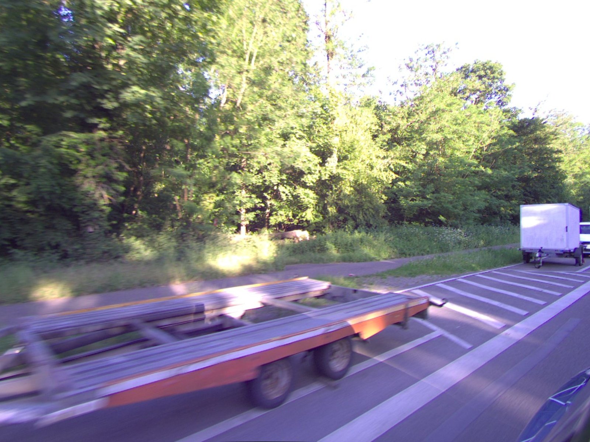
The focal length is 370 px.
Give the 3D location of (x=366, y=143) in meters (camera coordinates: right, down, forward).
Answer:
(4.02, -4.24, 21.08)

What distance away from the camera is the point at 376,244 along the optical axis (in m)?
16.1

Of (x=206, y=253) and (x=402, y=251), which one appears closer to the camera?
(x=206, y=253)

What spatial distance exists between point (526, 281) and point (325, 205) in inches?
490

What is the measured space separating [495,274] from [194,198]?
9.46 meters

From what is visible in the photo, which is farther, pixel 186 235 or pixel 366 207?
pixel 366 207

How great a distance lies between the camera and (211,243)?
10.7m

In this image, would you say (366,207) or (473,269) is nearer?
(473,269)

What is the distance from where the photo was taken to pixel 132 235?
39.9ft

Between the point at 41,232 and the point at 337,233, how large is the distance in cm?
1312

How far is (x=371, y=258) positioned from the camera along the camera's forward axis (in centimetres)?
1451

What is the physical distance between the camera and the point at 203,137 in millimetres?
10656

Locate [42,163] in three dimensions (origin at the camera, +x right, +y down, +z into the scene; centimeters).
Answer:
(-595, -131, 820)

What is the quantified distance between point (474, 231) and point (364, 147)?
785cm

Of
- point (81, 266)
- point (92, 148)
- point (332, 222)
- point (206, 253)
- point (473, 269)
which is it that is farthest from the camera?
point (332, 222)

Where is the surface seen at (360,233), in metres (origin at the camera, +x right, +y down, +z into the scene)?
(2.88, 0.53, 16.69)

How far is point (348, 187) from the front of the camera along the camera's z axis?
65.5ft

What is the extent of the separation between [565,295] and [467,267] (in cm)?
406

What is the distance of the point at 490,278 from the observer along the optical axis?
984cm

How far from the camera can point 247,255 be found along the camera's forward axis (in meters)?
11.0

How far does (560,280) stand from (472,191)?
1798cm

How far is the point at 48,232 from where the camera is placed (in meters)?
9.22

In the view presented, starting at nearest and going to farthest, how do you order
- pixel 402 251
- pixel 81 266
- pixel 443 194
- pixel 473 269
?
pixel 81 266 → pixel 473 269 → pixel 402 251 → pixel 443 194
